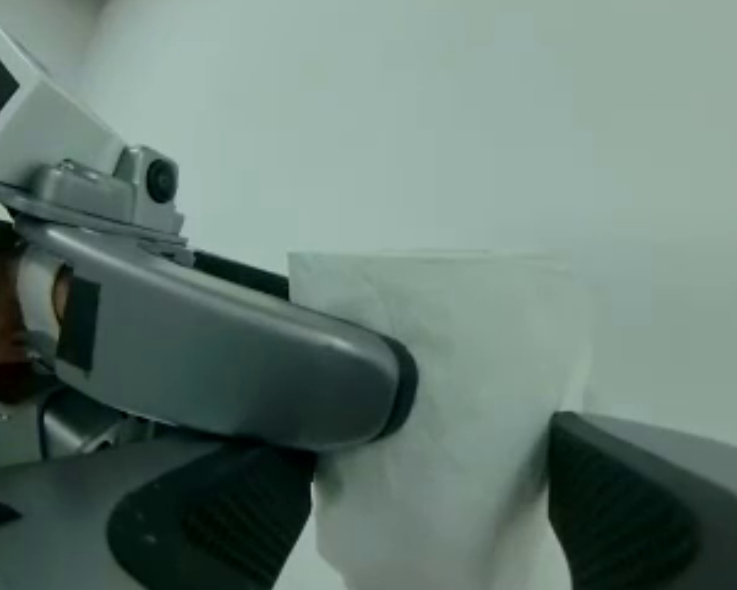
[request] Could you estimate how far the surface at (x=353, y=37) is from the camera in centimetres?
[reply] 48.5 centimetres.
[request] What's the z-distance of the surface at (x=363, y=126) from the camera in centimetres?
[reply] 47.7 centimetres.
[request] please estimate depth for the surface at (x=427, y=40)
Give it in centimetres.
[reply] 41.4 centimetres.
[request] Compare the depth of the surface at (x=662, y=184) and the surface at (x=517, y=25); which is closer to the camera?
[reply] The surface at (x=662, y=184).
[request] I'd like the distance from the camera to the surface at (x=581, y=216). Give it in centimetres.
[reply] 32.6 centimetres.
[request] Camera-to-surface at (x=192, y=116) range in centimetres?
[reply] 75.3 centimetres.
